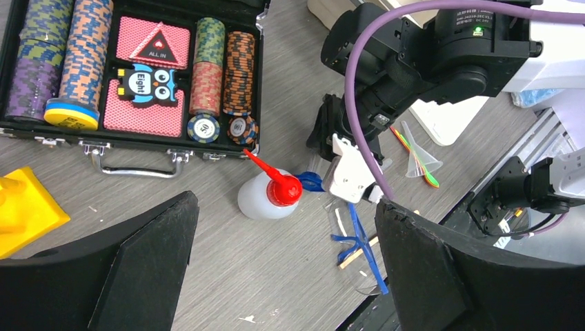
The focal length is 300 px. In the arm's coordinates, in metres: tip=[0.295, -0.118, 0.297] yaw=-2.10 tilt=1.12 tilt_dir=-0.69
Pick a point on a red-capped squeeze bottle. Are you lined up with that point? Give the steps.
Red-capped squeeze bottle: at (269, 194)
Spot straight below the gripper: (222, 222)
Gap right in the image ~ 0.035 m
Gap up in the image ~ 0.025 m
Image right, in the arm's axes = (cos(yaw), sin(yaw)) = (cos(-2.10), sin(-2.10)) = (-0.505, -0.863)
Image up, in the arm's axes = (-sin(yaw), cos(yaw)) = (0.863, -0.505)
Move = gap right * image right + gap up * image up = 0.035 * (-0.505, -0.863) + 0.025 * (0.863, -0.505) = (0.004, -0.043) m
Goal = tip + move = (0.295, -0.118) + (0.004, -0.043) = (0.299, -0.161) m
Length of the move = sqrt(0.004**2 + (-0.043)**2) = 0.043 m
Lined up (within 0.02 m)? 0.043 >= 0.02, so no
